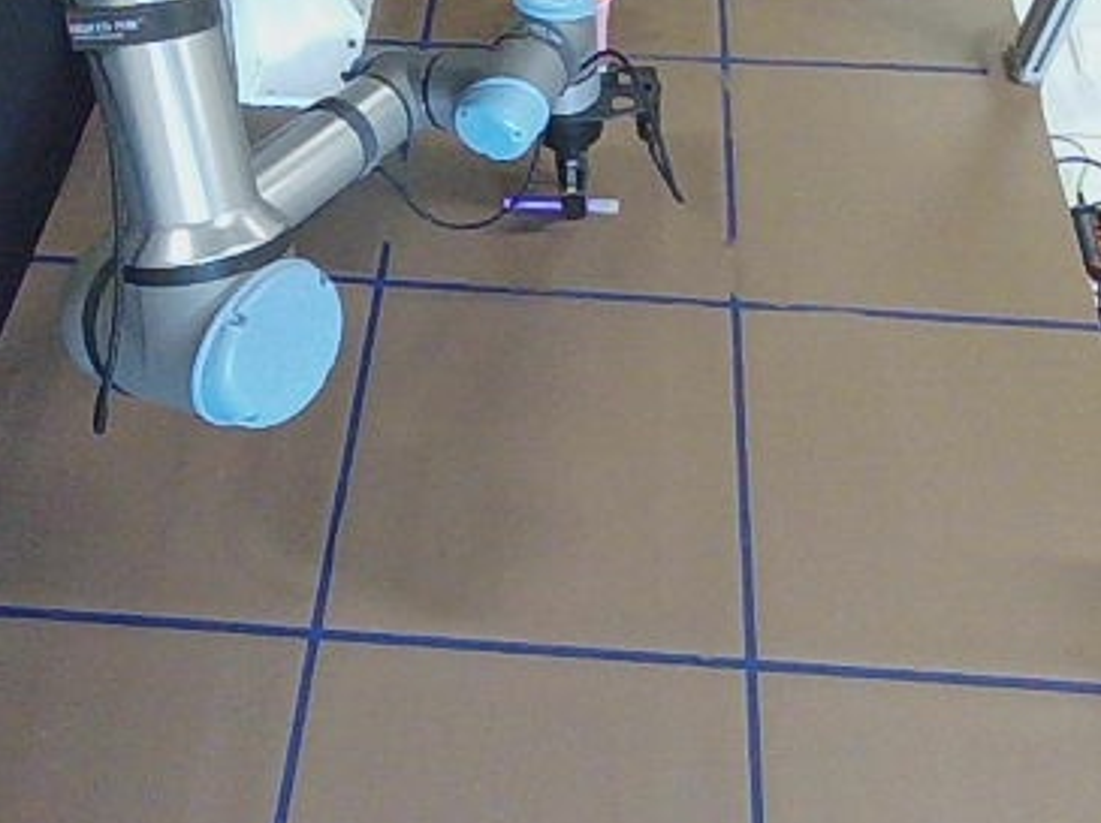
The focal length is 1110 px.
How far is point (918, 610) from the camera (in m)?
1.038
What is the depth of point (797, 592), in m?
1.047
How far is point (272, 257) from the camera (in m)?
0.723
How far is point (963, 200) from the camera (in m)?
1.328
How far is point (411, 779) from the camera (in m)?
0.952
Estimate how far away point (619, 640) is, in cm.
102.0
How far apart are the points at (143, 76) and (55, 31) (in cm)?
5.8
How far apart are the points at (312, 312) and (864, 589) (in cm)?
60.9
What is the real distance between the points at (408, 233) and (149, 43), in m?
0.650
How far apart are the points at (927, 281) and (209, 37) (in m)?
0.878
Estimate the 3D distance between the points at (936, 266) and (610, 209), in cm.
37.7
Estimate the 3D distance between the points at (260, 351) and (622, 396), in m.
0.532
